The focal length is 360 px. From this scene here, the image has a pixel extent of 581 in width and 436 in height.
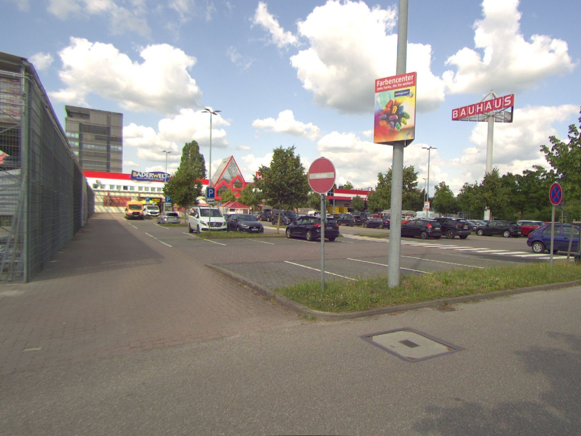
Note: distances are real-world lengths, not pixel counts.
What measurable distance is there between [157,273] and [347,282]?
4.54 meters

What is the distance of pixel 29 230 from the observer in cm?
834

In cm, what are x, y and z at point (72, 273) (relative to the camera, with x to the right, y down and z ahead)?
(-498, 122, 851)

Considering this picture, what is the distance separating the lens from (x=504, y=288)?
7.01 m

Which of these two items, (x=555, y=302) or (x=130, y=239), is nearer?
(x=555, y=302)

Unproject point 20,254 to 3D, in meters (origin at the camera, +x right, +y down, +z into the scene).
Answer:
(-5.50, 0.72, 7.65)

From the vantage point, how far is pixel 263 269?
941 cm

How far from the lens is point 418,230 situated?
1038 inches

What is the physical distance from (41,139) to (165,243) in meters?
7.53

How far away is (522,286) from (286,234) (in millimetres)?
16980

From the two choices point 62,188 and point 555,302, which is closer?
point 555,302

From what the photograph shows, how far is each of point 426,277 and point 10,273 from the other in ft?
29.8

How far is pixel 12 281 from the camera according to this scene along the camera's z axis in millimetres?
7514

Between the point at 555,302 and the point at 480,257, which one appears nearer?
the point at 555,302

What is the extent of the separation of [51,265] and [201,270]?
395 cm

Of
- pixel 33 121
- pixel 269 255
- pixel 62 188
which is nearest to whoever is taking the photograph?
pixel 33 121

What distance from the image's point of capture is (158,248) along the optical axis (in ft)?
46.8

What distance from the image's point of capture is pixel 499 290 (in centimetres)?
688

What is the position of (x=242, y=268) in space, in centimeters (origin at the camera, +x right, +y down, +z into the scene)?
(-124, 128, 948)

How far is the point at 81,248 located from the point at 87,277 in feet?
22.8

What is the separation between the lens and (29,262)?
835 cm

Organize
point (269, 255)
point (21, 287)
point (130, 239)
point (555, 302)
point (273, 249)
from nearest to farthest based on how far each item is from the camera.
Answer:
1. point (555, 302)
2. point (21, 287)
3. point (269, 255)
4. point (273, 249)
5. point (130, 239)

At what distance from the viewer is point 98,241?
16903 mm
